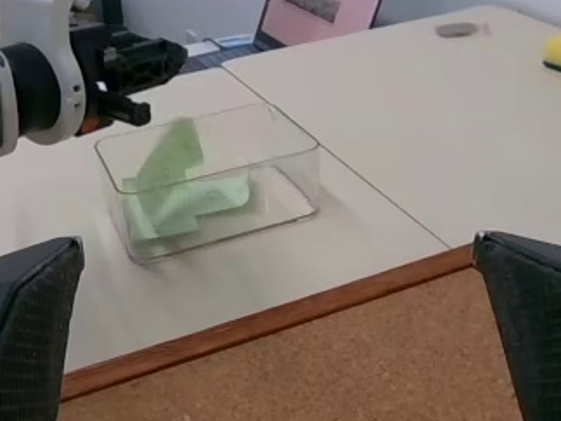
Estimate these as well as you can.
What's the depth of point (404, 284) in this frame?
40.1 centimeters

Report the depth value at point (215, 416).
32.4 centimeters

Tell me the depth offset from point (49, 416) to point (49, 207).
45.0 centimeters

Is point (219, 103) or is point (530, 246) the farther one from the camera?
point (219, 103)

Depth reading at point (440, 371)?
34.5 centimeters

